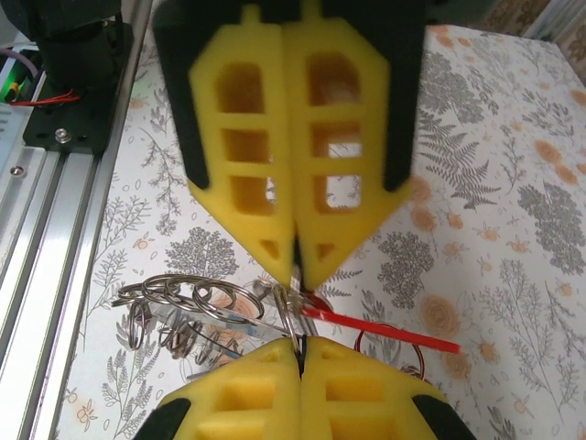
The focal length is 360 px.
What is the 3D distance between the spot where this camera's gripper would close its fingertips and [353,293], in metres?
0.245

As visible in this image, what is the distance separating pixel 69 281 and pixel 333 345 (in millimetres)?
281

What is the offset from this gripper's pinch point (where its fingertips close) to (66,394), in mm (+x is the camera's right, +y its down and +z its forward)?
(-163, 87, 155)

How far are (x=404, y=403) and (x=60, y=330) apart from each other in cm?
29.1

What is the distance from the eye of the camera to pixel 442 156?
1.465ft

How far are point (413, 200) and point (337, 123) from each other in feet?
1.158

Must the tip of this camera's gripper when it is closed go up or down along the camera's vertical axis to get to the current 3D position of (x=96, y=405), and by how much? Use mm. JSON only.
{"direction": "down", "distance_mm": 95}

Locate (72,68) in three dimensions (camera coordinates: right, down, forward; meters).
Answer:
(-0.216, -0.146, 0.342)

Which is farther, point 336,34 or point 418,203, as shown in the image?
point 418,203

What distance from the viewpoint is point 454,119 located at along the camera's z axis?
19.21 inches

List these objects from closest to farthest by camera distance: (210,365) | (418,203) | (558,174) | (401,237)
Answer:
1. (210,365)
2. (401,237)
3. (418,203)
4. (558,174)

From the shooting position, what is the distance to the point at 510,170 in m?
0.460

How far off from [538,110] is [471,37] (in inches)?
6.95

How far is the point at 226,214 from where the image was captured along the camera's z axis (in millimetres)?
85

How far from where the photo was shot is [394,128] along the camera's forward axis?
2.71 inches

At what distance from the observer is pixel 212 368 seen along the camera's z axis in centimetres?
27.6

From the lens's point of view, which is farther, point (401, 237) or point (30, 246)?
point (401, 237)

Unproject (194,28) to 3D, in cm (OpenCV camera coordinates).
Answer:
(-1.9, -3.6, 6.7)

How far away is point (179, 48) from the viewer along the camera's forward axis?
0.069 meters

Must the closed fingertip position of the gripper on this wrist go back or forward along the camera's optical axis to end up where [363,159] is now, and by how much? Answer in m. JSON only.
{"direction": "back", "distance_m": 0.020}

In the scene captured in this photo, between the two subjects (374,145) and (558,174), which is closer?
(374,145)

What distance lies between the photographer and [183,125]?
0.076 m

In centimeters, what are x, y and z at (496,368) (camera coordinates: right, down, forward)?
(18.3, 13.6, 32.2)

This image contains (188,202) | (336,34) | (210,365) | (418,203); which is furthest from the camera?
(418,203)

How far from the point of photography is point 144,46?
0.435 metres

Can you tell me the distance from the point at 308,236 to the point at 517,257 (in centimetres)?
39.3

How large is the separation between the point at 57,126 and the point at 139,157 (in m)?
0.081
